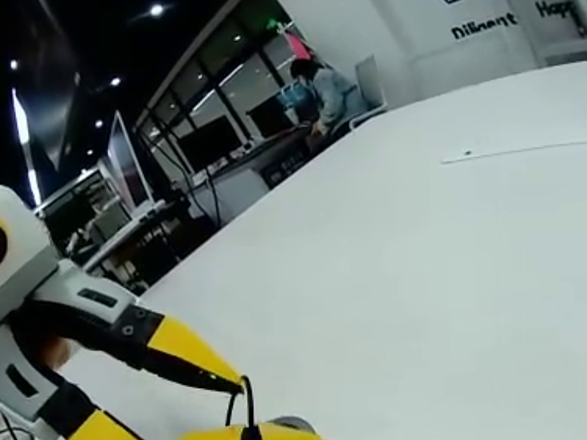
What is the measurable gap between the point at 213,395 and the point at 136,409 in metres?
0.089

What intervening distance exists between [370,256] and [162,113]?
4.781 m

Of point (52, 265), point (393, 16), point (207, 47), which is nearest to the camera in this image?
point (52, 265)

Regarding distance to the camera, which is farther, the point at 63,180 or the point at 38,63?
the point at 63,180

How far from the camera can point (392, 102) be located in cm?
208.3

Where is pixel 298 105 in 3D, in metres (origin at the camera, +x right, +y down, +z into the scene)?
(0.056, -0.851, 2.375)

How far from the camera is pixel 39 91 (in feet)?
2.040

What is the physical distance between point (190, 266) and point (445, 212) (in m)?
0.431

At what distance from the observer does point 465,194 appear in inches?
11.62

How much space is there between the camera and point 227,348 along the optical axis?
10.24 inches

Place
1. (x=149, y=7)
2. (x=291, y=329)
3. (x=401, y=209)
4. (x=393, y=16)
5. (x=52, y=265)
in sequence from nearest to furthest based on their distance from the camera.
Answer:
(x=52, y=265)
(x=291, y=329)
(x=401, y=209)
(x=393, y=16)
(x=149, y=7)

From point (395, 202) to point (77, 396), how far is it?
346 mm

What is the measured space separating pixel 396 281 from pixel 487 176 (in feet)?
0.572

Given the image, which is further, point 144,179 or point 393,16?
point 393,16

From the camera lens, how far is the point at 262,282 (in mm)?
350

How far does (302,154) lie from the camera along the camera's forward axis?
2.184 m

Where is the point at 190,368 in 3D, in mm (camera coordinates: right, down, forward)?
(-45, 65, 131)

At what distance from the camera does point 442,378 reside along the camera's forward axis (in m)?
0.139

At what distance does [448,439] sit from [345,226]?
281mm

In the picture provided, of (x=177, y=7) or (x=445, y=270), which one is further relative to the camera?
(x=177, y=7)

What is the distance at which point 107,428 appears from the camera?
0.097m

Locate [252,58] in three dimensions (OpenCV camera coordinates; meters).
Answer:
(-0.374, -1.775, 3.311)

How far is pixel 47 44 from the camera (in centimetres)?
49.6
